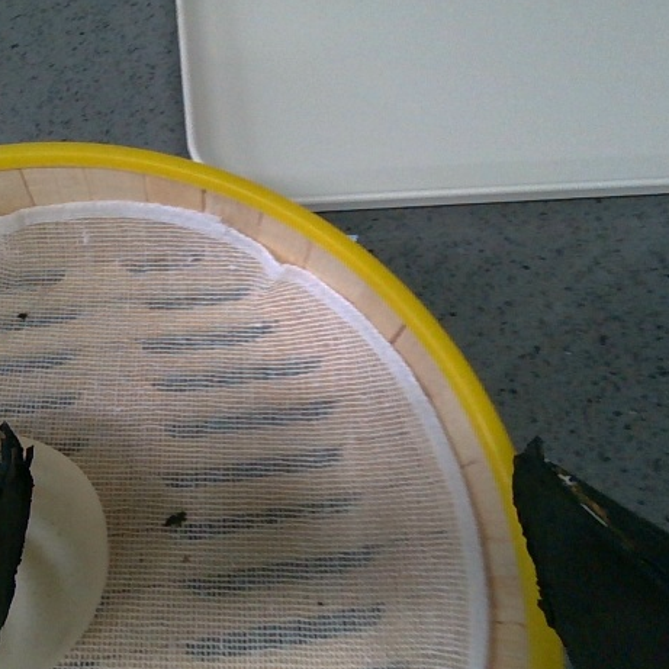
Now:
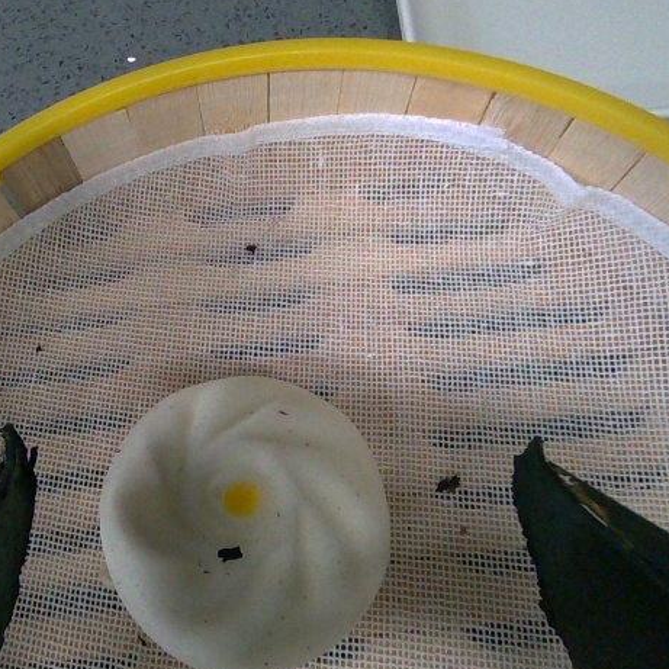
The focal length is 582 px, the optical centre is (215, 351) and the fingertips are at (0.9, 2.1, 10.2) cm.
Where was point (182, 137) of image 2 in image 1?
out of view
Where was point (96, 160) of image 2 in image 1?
out of view
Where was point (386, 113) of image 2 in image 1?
[131, 201]
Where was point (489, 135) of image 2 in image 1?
[211, 221]
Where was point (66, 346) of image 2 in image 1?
out of view
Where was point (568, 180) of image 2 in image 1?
[270, 259]
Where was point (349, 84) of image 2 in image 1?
[92, 178]
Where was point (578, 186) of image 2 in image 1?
[277, 264]
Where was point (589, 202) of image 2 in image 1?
[290, 276]
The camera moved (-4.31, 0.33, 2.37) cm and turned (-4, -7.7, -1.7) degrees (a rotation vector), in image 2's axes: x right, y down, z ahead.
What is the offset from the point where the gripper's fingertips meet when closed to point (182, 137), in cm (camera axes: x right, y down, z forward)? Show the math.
Same point in image 1: out of view, so can't triangulate
Depth by eye ~ 14.6 cm
Right of the camera = (x - centre x) * depth / focal length = (182 - 215) * 14.6 / 582 = -0.8 cm
Down from the camera = (y - centre y) * depth / focal length = (137 - 351) * 14.6 / 582 = -5.4 cm
Offset = (right, down, depth) - fingertips = (-0.8, -5.4, 14.6) - (0.9, 2.1, 10.2) = (-1.7, -7.5, 4.4) cm
Between the fingers? no
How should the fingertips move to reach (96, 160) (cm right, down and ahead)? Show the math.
Same point in image 1: out of view, so can't triangulate
Depth by eye ~ 14.4 cm
Right of the camera = (x - centre x) * depth / focal length = (96 - 215) * 14.4 / 582 = -2.9 cm
Down from the camera = (y - centre y) * depth / focal length = (160 - 351) * 14.4 / 582 = -4.7 cm
Offset = (right, down, depth) - fingertips = (-2.9, -4.7, 14.4) - (0.9, 2.1, 10.2) = (-3.8, -6.8, 4.2) cm
Between the fingers? no
